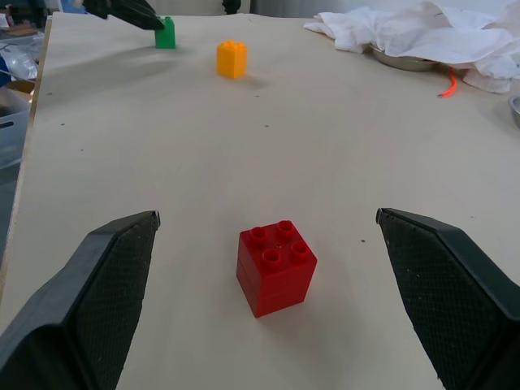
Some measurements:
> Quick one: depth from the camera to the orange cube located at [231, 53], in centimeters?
around 41.7 cm
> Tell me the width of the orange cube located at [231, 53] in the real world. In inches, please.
around 1.6 in
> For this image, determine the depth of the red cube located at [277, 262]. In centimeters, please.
around 14.6 cm
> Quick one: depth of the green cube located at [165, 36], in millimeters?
around 497 mm
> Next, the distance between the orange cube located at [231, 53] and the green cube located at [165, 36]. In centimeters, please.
around 14.8 cm
